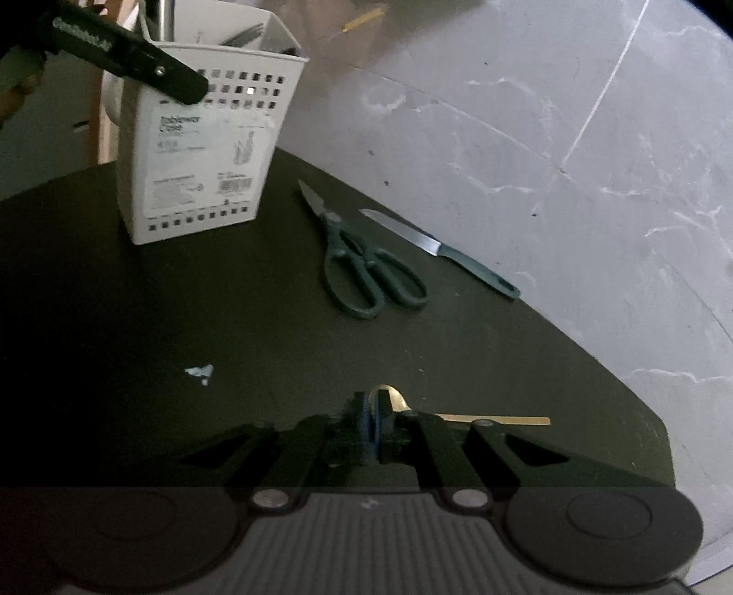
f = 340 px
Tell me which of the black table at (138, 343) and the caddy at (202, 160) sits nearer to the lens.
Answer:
The black table
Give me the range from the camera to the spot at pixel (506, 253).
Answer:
Approx. 33.6 cm
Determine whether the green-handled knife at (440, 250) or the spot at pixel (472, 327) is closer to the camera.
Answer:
The spot at pixel (472, 327)
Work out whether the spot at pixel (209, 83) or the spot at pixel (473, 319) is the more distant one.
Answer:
The spot at pixel (473, 319)
